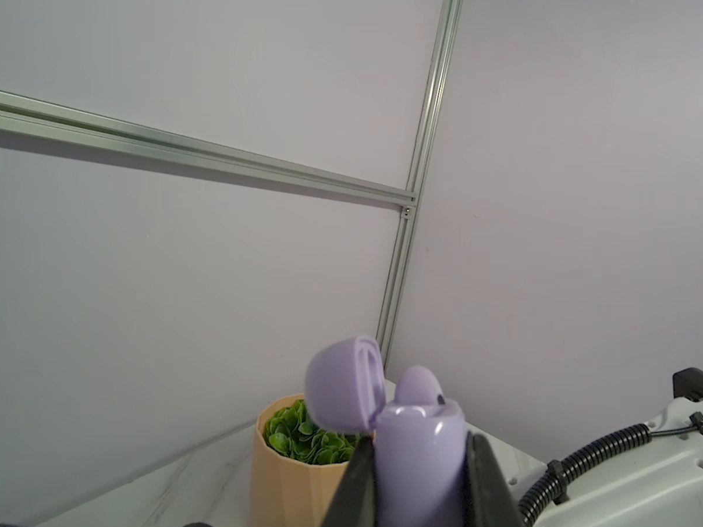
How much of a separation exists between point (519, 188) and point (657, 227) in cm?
25.9

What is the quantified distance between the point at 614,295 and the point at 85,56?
810mm

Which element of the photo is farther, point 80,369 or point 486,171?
point 486,171

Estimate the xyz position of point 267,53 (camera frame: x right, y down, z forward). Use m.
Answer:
(-0.109, -0.267, 0.547)

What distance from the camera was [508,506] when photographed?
0.070 metres

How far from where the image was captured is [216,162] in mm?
517

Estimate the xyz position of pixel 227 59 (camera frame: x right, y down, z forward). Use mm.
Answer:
(-149, -239, 513)

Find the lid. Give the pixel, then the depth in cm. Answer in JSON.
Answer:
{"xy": [344, 382], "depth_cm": 9.3}

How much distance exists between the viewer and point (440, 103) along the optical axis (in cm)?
85.2

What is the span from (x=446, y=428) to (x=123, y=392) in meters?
0.554

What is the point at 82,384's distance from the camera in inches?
20.05

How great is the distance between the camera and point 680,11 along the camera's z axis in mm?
561

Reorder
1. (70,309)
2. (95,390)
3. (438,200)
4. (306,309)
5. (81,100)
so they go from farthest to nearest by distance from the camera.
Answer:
(438,200), (306,309), (95,390), (70,309), (81,100)

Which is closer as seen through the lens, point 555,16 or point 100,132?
point 100,132

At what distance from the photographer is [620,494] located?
0.611 feet

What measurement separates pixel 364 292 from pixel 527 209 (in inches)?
15.15

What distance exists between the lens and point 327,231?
0.734 metres

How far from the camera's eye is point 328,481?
0.430 m
